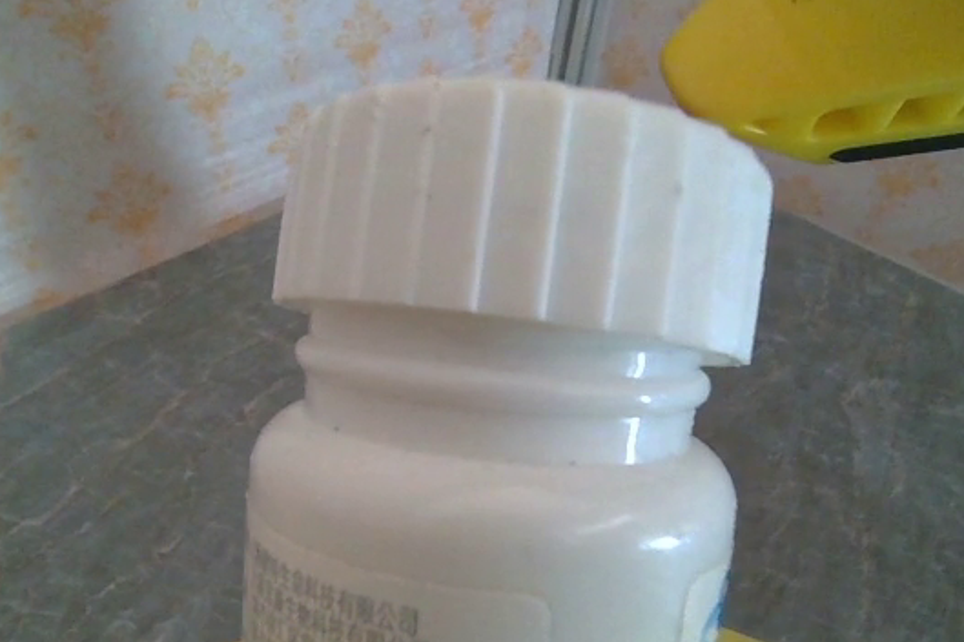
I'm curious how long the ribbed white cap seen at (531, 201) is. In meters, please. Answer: 0.040 meters
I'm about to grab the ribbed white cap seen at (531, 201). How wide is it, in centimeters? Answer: 1.5 centimeters
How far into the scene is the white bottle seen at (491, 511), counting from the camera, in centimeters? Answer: 5.1 centimeters
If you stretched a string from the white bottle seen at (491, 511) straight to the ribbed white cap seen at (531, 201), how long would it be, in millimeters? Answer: 22 millimeters
